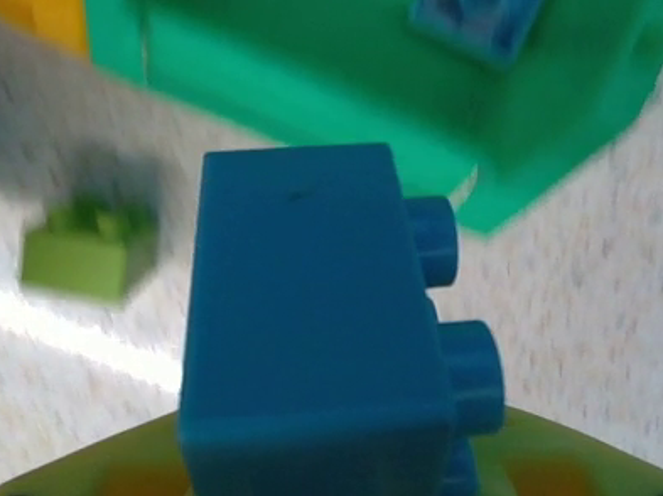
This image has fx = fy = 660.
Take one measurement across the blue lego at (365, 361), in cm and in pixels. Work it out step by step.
Real size ≈ 2.9 cm
Endpoints: (184, 361), (498, 361)
Size in pixels = 498 − 184 = 314 px
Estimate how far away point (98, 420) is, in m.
0.234
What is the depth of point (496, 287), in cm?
21.9
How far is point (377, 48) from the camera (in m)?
0.205
